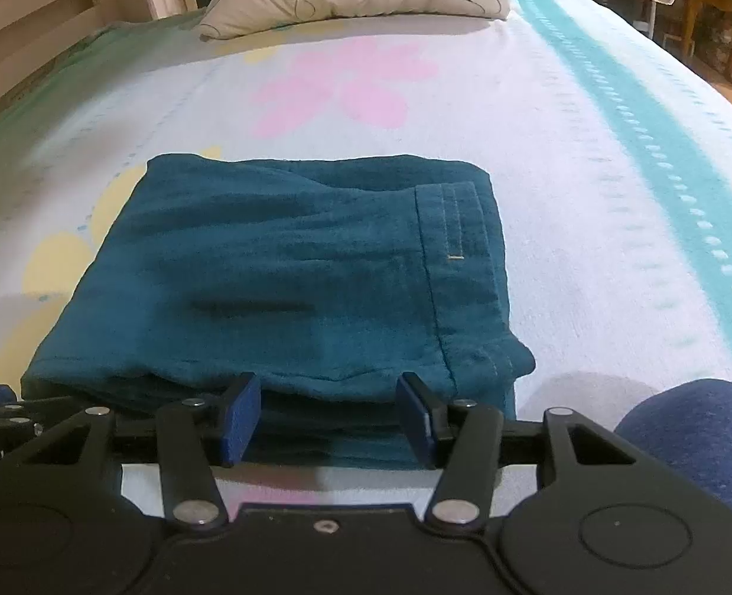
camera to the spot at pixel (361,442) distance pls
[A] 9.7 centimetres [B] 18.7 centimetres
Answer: [B] 18.7 centimetres
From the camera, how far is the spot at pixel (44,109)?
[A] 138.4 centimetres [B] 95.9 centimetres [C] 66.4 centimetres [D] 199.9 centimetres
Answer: [C] 66.4 centimetres
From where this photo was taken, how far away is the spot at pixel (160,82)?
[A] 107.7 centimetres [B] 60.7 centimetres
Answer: [B] 60.7 centimetres
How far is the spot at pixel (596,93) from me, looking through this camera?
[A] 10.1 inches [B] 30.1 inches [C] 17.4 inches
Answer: [C] 17.4 inches
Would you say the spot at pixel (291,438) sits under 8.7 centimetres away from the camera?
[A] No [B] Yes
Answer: [A] No
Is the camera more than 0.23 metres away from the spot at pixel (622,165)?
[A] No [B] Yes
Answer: [B] Yes
